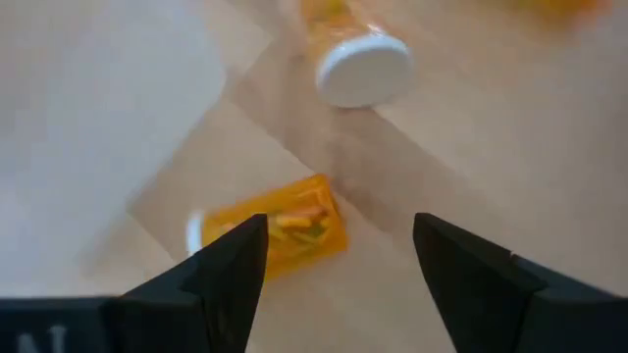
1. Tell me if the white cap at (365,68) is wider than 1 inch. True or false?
True
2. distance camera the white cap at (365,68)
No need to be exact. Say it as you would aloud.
Six inches
